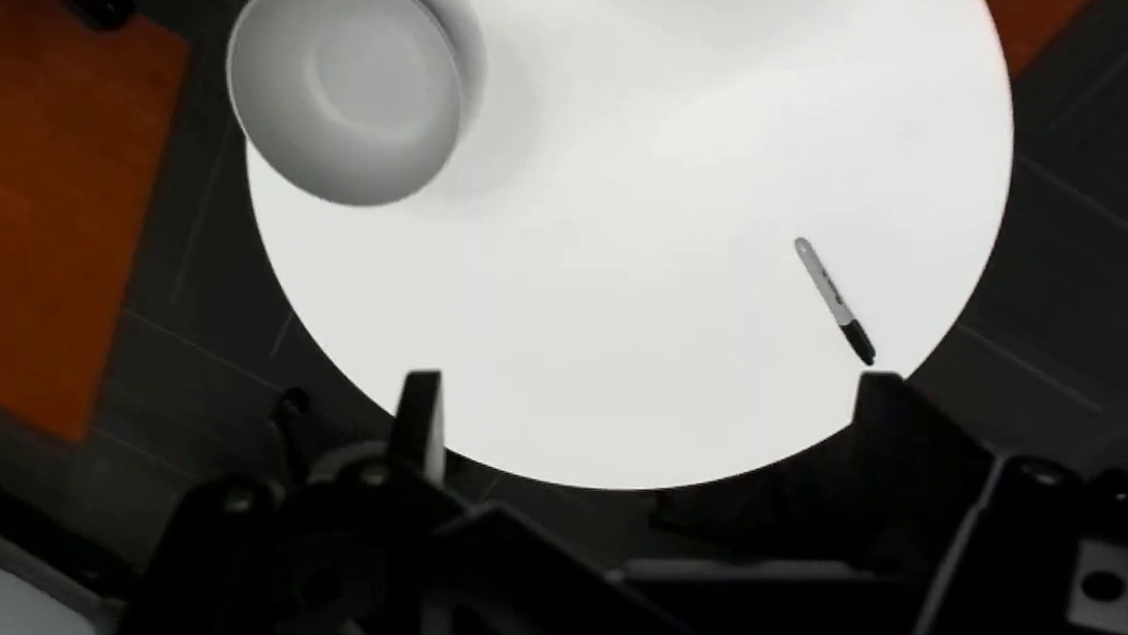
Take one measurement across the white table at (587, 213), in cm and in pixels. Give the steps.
Real size: about 59.8 cm
Opposite edges: (255, 213), (1000, 213)
Apparent size = 1000 - 255 = 745 px
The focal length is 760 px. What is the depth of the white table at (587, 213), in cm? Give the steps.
Distance = focal length * real size / apparent size = 760 * 59.8 / 745 = 61.0 cm
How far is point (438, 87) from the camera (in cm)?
58.4
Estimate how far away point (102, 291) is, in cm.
166.9
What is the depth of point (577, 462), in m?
0.775
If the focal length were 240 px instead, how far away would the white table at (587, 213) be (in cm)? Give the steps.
Distance = focal length * real size / apparent size = 240 * 59.8 / 745 = 19.3 cm
